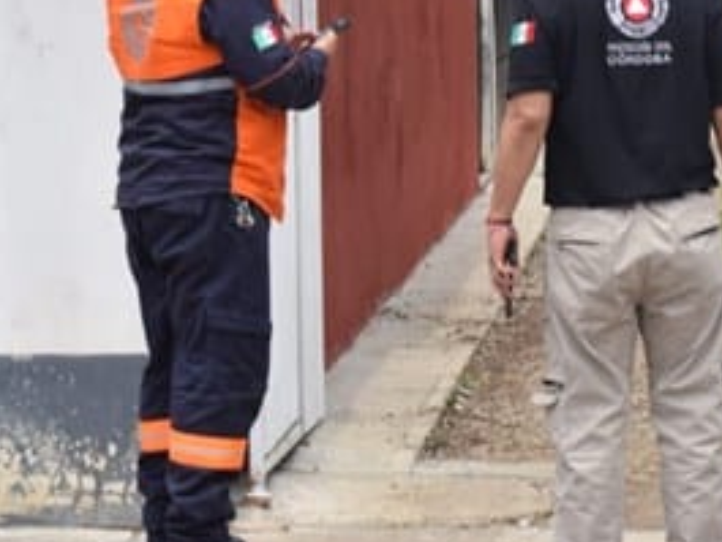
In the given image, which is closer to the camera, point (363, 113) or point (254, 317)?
point (254, 317)

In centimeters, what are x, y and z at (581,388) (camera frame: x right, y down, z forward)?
(52, 28, 974)

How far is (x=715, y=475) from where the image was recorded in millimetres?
9852

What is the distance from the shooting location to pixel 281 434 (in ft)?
42.0

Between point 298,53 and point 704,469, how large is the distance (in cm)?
145

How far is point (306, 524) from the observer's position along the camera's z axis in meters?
12.0

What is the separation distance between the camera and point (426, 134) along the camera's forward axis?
21609mm

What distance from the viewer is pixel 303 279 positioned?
1319cm

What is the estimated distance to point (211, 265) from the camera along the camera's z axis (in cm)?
1027

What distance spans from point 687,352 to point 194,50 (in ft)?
4.80

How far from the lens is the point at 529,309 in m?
19.5

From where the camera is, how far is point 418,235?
68.8 ft

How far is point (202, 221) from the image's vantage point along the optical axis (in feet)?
33.6

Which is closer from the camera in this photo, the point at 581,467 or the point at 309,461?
the point at 581,467

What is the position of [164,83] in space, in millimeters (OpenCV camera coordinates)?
(-487, -467, 10276)

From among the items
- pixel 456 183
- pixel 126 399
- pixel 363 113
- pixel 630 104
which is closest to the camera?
pixel 630 104

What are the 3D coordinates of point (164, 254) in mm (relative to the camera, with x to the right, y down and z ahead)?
(-489, -41, 10327)

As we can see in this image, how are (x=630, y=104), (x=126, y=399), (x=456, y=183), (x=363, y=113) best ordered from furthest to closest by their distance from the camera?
(x=456, y=183), (x=363, y=113), (x=126, y=399), (x=630, y=104)

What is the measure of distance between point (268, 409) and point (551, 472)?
1.16 metres

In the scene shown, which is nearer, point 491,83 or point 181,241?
point 181,241

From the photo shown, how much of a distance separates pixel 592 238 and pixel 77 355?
2517 mm

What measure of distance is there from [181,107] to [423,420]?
435 centimetres

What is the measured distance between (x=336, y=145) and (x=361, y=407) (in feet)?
5.60
